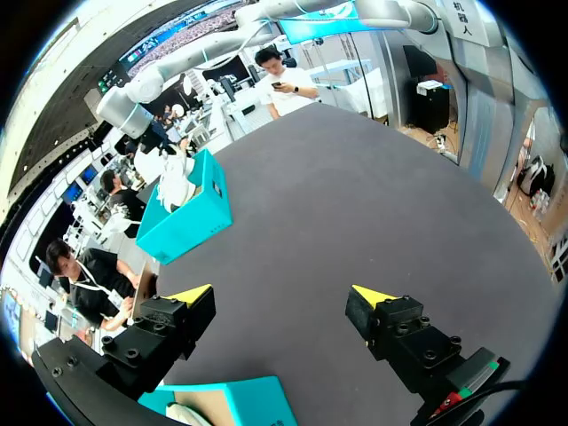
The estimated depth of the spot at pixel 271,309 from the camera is 333 mm.
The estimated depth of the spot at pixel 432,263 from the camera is 257 mm.
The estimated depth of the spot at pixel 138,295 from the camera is 578 mm.
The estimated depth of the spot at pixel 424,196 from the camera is 344 mm.
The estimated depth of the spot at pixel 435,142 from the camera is 1371 mm.
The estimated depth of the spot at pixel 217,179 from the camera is 621 mm.
